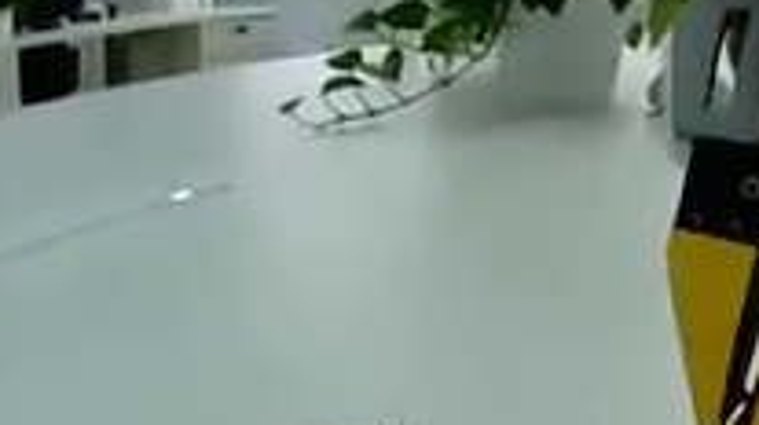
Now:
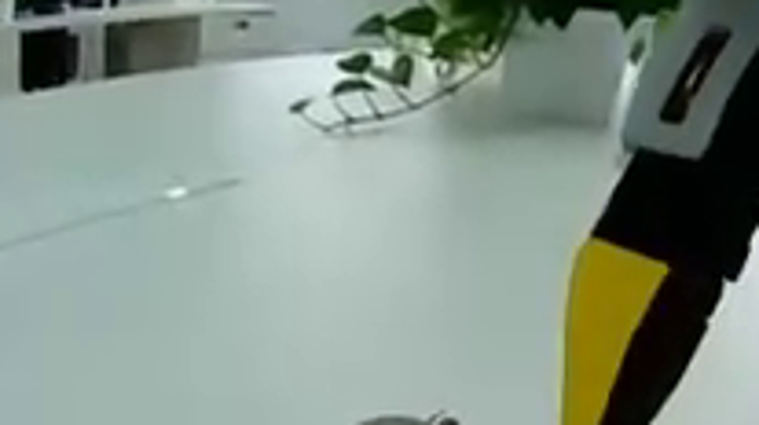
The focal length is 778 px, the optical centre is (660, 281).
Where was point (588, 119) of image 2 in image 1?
[586, 104]
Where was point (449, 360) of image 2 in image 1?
[435, 363]
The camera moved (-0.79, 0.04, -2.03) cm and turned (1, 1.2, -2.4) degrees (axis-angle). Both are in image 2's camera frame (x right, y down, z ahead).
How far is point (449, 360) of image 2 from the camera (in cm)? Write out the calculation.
Same point in image 1: (435, 363)
Lens distortion: too large to triangulate
Estimated depth: about 30.7 cm
